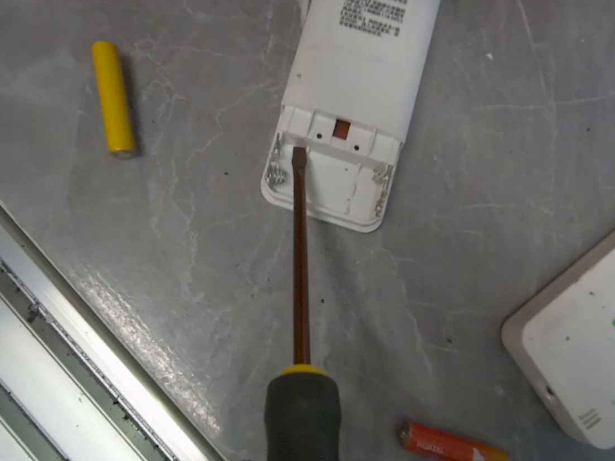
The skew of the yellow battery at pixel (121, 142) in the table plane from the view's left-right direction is 78 deg.
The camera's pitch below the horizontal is 78 deg.
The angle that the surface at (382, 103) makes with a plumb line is 86 deg.
